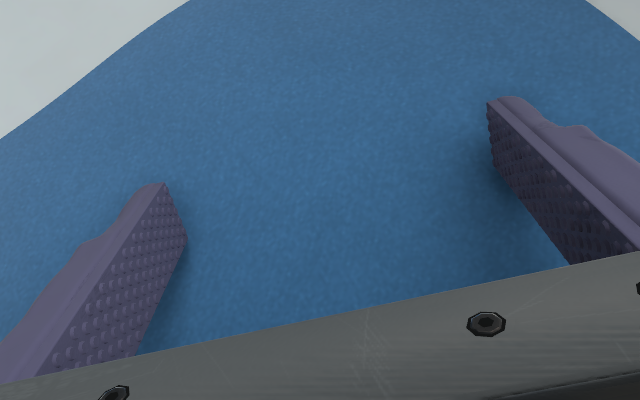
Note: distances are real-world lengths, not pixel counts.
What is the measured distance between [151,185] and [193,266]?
0.106 feet

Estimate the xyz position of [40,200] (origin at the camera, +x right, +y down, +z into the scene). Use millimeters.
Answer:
(-114, 0, 219)

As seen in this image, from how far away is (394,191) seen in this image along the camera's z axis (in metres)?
0.188

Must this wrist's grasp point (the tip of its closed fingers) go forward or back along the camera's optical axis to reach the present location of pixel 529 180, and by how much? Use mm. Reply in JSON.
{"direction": "back", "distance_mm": 43}

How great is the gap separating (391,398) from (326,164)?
0.469ft

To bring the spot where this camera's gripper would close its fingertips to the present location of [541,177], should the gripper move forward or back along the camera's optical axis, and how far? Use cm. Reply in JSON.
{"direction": "back", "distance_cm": 5.4}

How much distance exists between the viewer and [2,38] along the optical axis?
270mm

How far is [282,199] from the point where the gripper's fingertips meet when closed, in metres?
0.022

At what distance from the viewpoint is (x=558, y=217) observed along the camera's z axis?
0.128m

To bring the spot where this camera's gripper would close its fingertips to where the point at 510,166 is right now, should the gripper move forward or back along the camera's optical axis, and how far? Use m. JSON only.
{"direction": "back", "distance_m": 0.027}

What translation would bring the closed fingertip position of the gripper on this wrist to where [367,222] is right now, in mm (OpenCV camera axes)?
(14, 17, 0)

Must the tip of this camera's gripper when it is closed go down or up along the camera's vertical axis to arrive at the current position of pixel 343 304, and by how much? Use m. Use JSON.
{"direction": "down", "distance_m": 0.043}

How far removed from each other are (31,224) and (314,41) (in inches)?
5.38

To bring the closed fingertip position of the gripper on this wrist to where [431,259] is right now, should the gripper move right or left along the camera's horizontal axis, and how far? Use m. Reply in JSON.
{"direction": "right", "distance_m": 0.034}

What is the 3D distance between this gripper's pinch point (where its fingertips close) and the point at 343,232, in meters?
0.021

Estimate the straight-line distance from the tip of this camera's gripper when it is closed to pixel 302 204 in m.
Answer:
0.016

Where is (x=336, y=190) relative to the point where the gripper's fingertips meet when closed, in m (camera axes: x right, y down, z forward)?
(0.003, 0.006, 0.008)

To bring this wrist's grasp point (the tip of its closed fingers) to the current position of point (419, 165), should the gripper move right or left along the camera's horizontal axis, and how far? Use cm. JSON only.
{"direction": "right", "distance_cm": 3.3}

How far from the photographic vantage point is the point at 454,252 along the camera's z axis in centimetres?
17.5

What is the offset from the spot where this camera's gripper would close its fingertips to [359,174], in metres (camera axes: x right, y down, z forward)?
(0.011, 0.000, 0.009)
